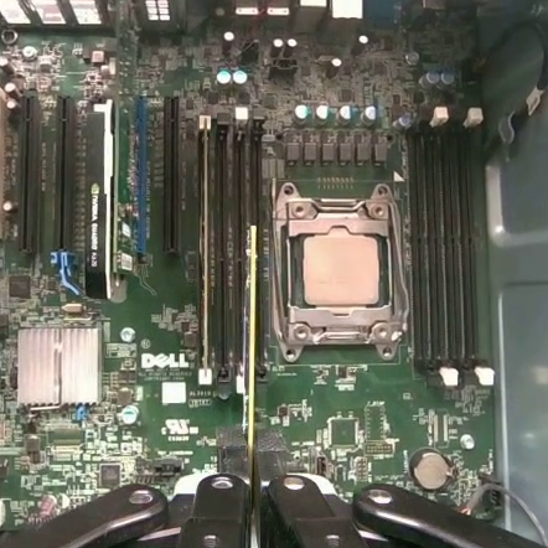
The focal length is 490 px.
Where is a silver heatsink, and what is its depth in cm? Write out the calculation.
Location: (61, 360)
Endpoints: (17, 366), (102, 366)
Size in the image = 102 - 17 = 85 px
Physical size ≈ 4.5 cm
Distance from the camera = focal length · physical size / size in the image = 490 · 4.5 / 85 = 25.9 cm
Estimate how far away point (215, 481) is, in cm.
12.1
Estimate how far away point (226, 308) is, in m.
0.280
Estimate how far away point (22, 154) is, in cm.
27.5
